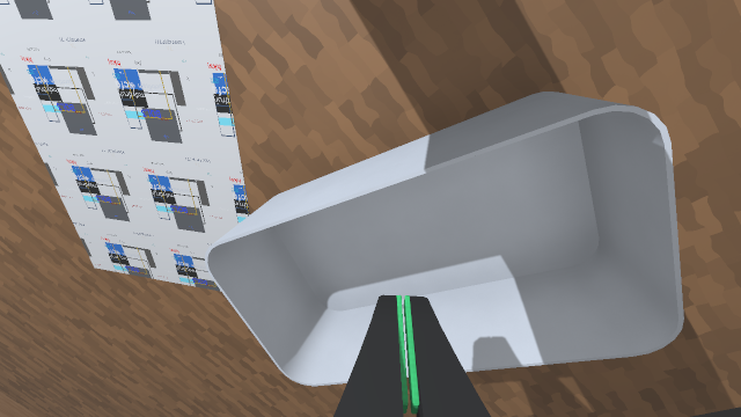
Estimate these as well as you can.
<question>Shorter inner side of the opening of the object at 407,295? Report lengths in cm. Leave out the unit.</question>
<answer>12.3</answer>
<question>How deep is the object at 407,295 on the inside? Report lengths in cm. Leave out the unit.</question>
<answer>7.2</answer>
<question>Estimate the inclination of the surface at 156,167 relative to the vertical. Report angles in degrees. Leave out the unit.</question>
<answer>90</answer>
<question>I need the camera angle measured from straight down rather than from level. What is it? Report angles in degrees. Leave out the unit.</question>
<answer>28</answer>
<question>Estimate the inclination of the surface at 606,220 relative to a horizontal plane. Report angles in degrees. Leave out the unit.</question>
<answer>90</answer>
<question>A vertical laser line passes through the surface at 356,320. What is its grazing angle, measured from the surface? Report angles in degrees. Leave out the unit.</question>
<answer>0</answer>
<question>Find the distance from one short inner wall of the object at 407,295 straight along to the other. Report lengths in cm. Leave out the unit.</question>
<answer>22.9</answer>
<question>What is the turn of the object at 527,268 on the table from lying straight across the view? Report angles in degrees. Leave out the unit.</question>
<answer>24</answer>
